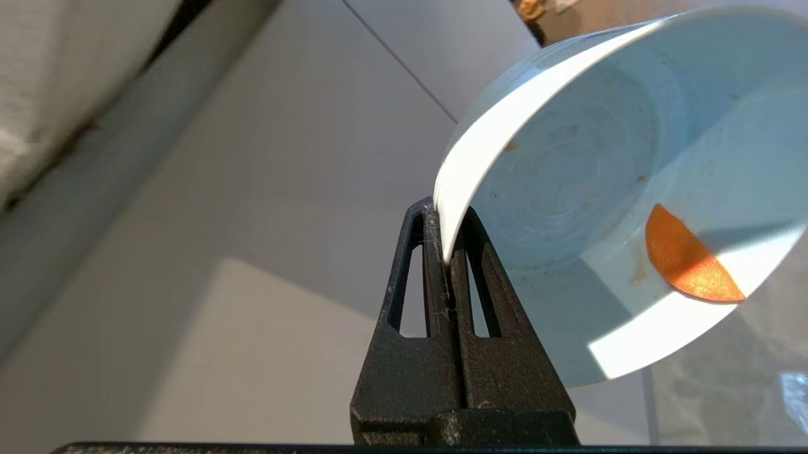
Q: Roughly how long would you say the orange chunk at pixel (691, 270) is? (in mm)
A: I'd say 41 mm.
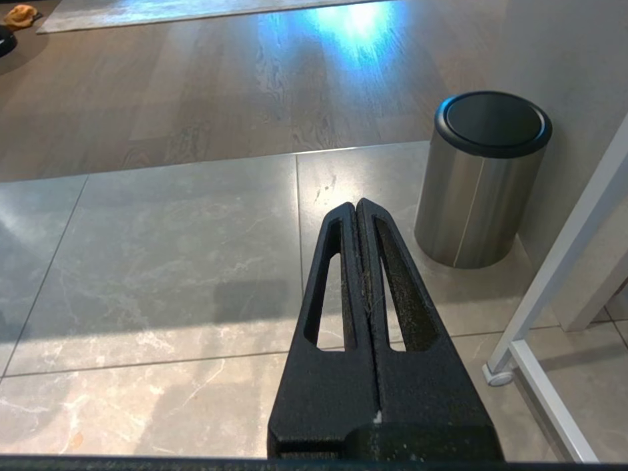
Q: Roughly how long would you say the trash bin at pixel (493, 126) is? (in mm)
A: I'd say 353 mm.
